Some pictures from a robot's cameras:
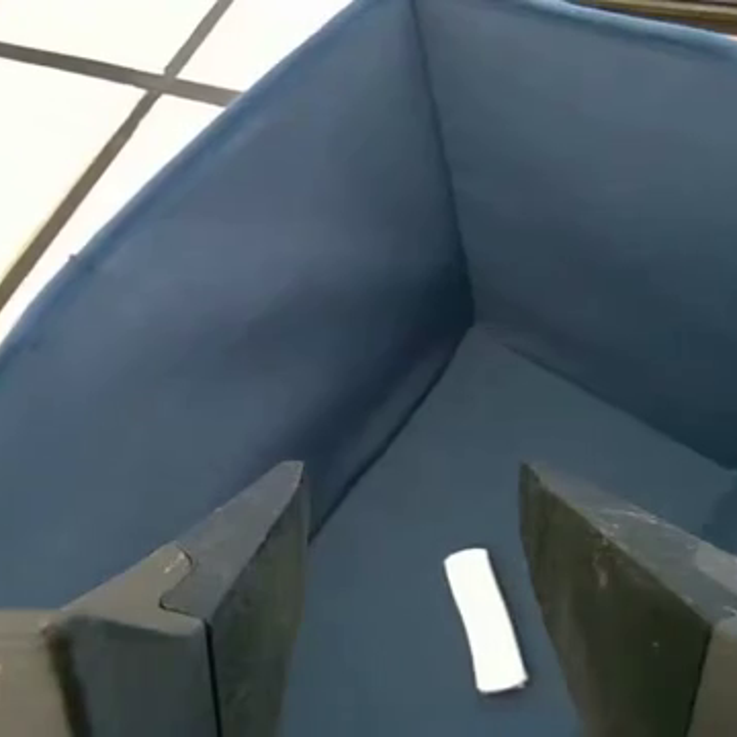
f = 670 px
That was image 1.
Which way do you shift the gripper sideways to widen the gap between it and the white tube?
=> left
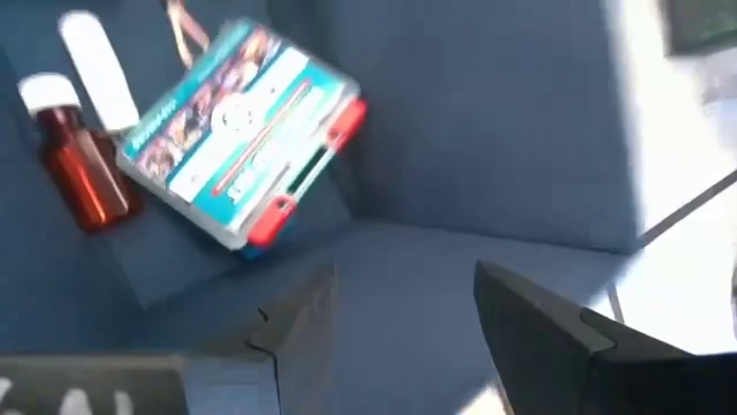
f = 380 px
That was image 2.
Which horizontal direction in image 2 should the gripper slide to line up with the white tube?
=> left
